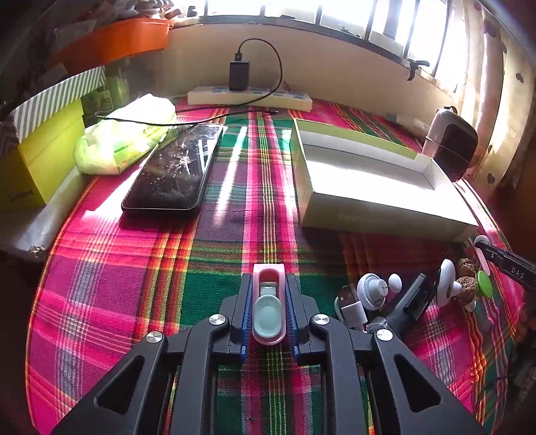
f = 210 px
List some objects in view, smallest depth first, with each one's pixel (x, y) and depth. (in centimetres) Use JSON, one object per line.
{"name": "white suction hook", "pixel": [395, 283], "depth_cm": 10.6}
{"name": "white suction hook", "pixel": [372, 290], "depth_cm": 11.6}
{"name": "green plastic packet", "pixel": [106, 147], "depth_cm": 15.6}
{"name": "black smartphone", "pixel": [174, 178], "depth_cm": 17.2}
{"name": "open cardboard box", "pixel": [345, 180], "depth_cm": 21.5}
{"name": "black charger adapter", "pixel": [239, 69], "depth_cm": 31.9}
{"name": "white power strip", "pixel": [298, 101], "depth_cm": 35.5}

